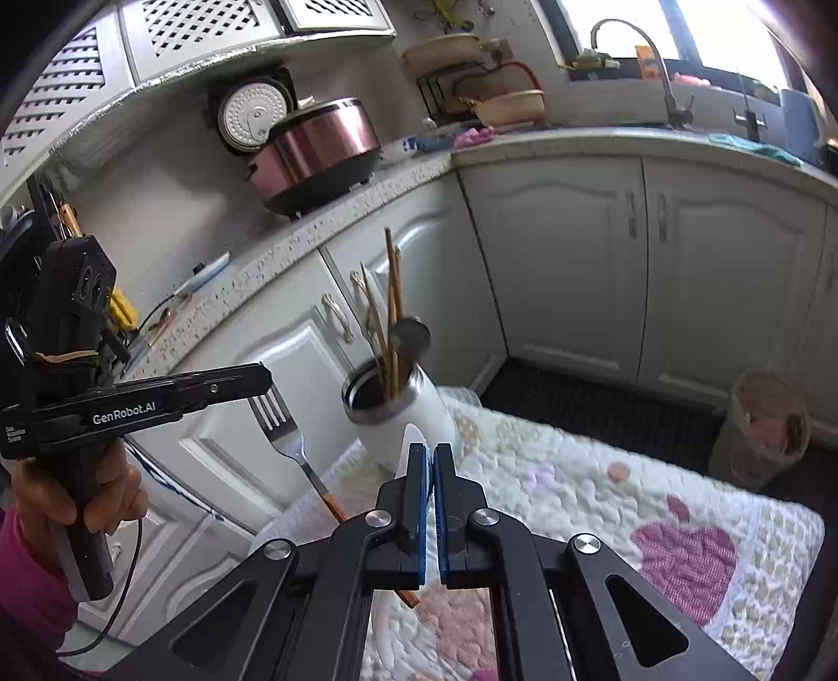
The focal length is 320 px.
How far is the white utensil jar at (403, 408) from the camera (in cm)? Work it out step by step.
Real size ≈ 8.7 cm
Edge pixels: (357, 431), (437, 392)
Apparent size = √((437 - 357)² + (431 - 392)²) = 89 px
Depth = focal length × real size / apparent size = 320 × 8.7 / 89 = 31.3 cm
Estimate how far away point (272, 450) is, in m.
0.521
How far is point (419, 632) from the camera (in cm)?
23.0
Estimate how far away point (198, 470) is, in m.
0.418
